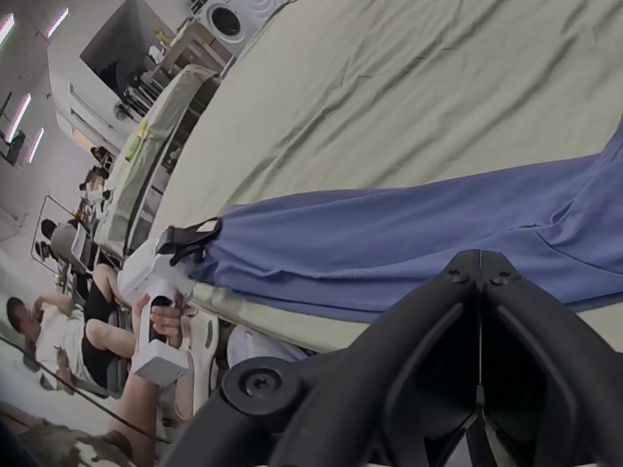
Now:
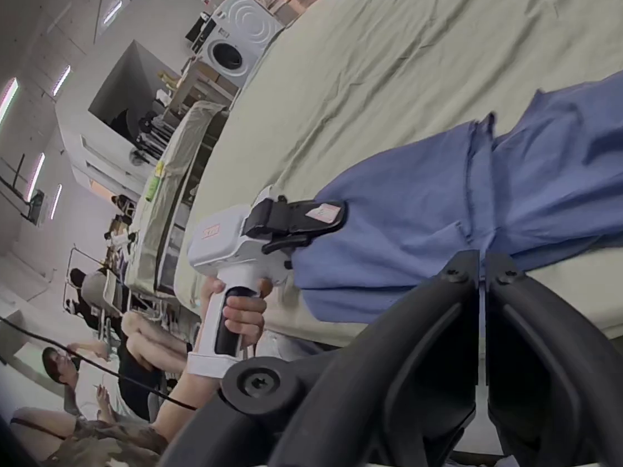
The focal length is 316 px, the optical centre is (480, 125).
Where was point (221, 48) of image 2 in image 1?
[220, 12]
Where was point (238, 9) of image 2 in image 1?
out of view
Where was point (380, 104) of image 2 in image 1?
[391, 103]
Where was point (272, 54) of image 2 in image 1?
[273, 28]
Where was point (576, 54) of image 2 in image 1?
[614, 86]
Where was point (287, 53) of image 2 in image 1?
[290, 30]
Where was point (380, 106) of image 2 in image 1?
[391, 106]
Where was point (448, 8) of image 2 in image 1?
[474, 11]
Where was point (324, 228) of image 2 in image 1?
moved
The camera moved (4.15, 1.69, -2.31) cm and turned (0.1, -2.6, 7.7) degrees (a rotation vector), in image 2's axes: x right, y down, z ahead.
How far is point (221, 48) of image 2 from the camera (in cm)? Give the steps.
Same point in image 1: (220, 12)
Lens distortion: too large to triangulate
Depth by eye ~ 231.0 cm
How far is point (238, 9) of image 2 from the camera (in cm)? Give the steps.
Same point in image 1: out of view, so can't triangulate
Depth by eye ~ 230.6 cm
